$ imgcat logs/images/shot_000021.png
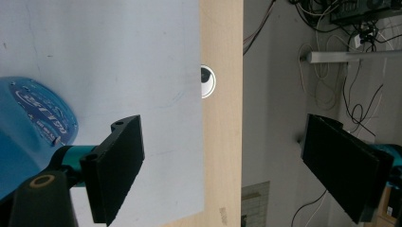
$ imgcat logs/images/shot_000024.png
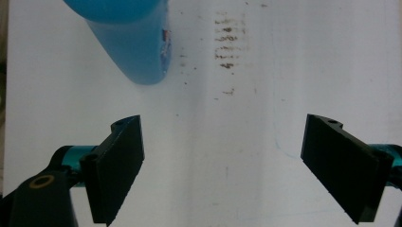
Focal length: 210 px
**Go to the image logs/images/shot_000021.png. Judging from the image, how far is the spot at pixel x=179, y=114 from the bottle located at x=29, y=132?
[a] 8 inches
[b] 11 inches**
[a]

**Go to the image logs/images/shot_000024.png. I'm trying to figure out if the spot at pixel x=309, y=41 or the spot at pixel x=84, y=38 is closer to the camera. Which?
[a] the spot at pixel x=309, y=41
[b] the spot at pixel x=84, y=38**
[b]

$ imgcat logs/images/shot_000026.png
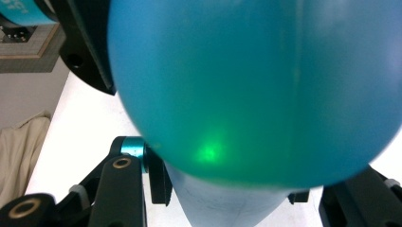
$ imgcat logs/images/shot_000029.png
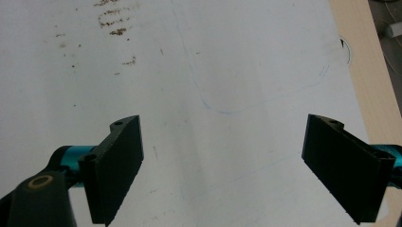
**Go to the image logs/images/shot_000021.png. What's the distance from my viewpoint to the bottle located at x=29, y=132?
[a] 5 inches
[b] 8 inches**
[a]

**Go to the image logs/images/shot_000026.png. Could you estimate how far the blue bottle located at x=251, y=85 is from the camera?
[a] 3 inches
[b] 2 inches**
[b]

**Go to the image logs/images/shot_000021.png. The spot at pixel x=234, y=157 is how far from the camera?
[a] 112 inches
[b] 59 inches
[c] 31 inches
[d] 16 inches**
[d]

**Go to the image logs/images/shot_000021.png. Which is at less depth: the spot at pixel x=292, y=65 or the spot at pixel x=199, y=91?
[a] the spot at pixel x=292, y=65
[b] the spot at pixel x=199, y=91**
[b]

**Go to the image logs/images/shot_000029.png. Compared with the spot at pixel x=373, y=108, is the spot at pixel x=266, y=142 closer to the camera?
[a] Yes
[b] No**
[a]

